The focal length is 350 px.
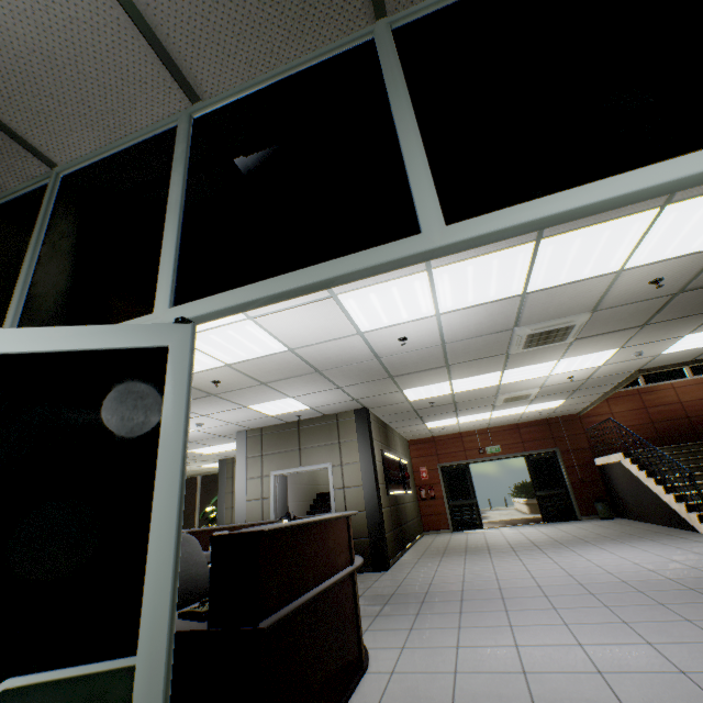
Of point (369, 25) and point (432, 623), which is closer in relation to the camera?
point (369, 25)

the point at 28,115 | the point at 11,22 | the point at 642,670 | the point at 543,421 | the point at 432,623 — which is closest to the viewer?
the point at 11,22

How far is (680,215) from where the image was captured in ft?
10.3

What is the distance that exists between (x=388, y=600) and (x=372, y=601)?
0.72ft

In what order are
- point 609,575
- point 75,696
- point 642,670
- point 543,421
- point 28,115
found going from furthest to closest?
point 543,421 → point 609,575 → point 642,670 → point 28,115 → point 75,696

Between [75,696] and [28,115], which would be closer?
[75,696]

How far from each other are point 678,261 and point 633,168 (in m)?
3.94

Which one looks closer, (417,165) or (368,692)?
(417,165)

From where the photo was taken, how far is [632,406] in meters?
11.9

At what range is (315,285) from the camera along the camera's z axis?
1227mm

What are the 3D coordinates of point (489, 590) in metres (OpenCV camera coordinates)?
(1.87, 3.24, 4.77)

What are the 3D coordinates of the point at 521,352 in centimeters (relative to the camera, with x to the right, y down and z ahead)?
(285, 1, 591)

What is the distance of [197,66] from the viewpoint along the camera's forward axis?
1.70 meters

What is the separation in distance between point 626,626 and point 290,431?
671 centimetres

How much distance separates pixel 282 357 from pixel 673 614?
4961mm

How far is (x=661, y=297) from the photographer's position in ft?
15.1

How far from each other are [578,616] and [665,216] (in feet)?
12.8

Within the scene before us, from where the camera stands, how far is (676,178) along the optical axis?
96 centimetres

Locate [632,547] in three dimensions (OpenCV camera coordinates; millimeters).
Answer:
(5065, 3539, 6344)

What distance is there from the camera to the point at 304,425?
8.48 meters

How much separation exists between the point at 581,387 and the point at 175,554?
32.5 feet

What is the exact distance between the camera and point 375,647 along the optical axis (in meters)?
3.36

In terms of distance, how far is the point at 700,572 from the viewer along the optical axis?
443cm
